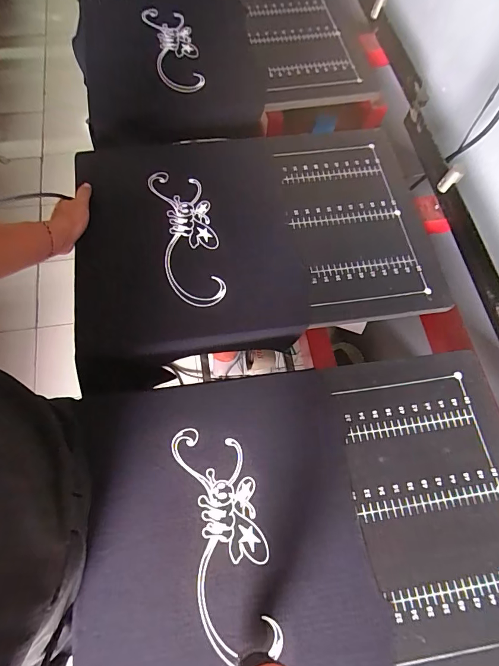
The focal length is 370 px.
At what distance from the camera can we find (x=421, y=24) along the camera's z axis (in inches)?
34.06

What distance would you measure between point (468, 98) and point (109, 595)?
1.14 m

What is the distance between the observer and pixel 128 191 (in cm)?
68.6

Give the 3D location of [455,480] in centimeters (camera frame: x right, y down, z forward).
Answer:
(27.8, 20.1, 52.0)

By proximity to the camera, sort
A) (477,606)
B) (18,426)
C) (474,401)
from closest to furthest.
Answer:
(18,426), (477,606), (474,401)

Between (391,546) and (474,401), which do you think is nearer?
(391,546)

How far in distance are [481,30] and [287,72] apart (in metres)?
0.38

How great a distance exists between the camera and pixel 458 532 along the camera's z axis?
1.617ft

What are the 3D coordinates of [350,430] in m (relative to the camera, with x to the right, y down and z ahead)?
(0.141, 0.138, 0.533)

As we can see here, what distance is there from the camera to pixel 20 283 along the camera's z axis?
5.336 feet

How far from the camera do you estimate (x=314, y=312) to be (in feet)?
1.97

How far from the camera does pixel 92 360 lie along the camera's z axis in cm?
54.0

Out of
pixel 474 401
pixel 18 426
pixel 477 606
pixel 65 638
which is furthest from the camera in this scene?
pixel 474 401

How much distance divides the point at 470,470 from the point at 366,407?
0.16m

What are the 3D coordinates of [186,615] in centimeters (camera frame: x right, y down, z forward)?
(-7.5, 33.4, 43.3)

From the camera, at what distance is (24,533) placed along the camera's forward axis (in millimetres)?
304

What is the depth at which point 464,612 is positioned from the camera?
0.47 metres

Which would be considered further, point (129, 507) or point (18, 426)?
point (129, 507)

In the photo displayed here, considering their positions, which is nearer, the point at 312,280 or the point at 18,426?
the point at 18,426

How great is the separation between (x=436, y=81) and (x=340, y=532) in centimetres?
99.5

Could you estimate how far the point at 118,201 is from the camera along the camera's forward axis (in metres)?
0.68

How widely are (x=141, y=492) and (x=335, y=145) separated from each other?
71.0 centimetres

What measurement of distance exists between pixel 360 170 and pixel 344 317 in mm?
316
